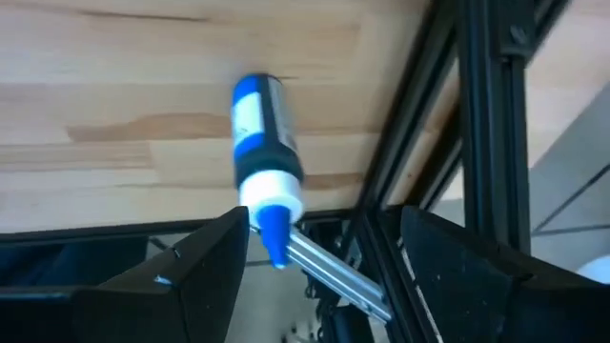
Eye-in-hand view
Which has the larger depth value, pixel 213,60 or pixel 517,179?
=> pixel 213,60
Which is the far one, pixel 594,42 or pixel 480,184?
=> pixel 594,42
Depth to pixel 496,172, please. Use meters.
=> 0.14 m
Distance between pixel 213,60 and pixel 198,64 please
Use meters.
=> 0.01 m
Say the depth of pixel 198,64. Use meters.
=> 0.18 m
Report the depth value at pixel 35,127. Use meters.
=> 0.19 m
